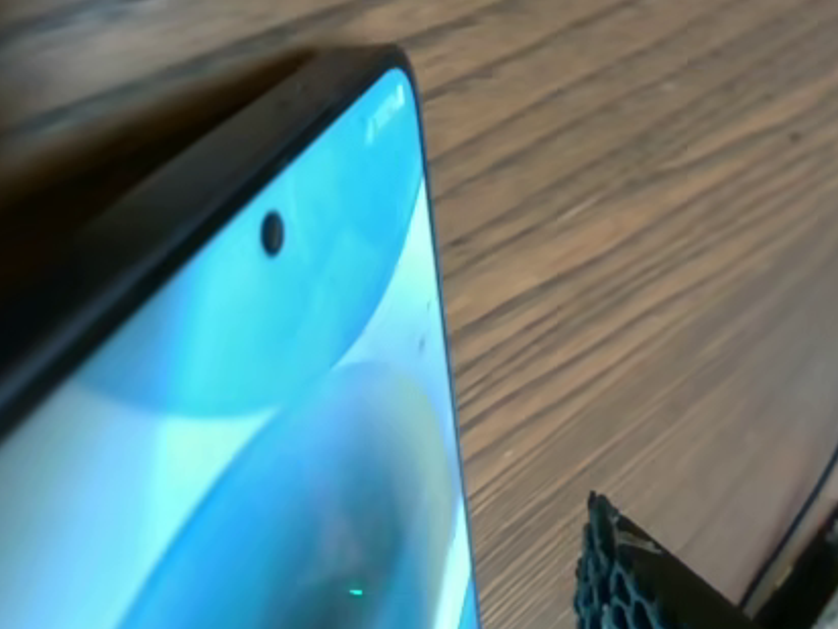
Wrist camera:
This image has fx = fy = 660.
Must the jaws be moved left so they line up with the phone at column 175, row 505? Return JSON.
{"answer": true}

